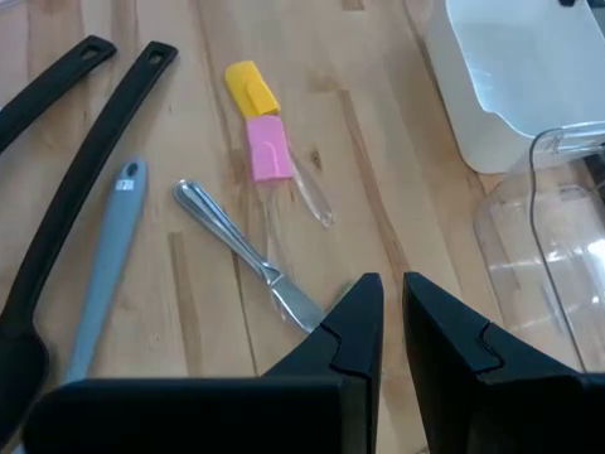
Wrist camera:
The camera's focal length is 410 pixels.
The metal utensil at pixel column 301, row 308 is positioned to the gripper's left.
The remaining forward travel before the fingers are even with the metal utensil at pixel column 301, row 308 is 0.171m.
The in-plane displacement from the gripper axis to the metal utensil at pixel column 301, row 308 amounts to 0.054m to the left and 0.113m down.
